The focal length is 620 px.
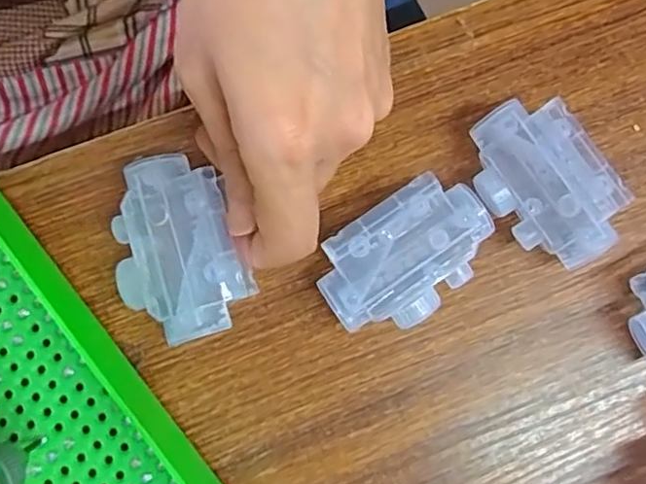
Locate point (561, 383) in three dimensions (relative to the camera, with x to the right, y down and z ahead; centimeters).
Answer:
(9.9, 5.9, 25.0)

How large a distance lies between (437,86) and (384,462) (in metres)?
0.160

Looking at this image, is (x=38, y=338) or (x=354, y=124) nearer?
(x=354, y=124)

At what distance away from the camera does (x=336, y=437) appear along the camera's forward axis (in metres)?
0.252

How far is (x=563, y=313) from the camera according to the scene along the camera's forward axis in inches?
9.98

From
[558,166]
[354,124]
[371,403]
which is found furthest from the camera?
[371,403]

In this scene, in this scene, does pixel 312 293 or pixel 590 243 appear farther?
pixel 312 293

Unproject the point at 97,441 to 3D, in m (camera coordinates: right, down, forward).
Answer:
(-0.083, 0.074, 0.245)

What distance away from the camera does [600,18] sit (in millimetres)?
261

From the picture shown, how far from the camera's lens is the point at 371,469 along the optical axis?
0.250 meters

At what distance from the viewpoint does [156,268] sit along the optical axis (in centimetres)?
23.5

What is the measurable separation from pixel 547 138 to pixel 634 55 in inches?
2.83

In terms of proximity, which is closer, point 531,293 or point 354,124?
point 354,124

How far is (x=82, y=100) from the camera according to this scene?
14.16 inches

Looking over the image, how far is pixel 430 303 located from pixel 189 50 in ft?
0.415

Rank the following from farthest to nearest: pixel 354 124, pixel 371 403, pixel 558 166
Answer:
pixel 371 403, pixel 558 166, pixel 354 124

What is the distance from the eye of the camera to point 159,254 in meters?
0.234

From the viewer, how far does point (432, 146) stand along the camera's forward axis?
262 millimetres

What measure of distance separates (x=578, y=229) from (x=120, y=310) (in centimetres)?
18.6

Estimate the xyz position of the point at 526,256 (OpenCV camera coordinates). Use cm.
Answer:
(8.6, 0.6, 25.4)

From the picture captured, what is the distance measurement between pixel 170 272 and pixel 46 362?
0.200 ft

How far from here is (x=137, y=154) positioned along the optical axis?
26.6 centimetres

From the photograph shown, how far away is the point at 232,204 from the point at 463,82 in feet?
0.381
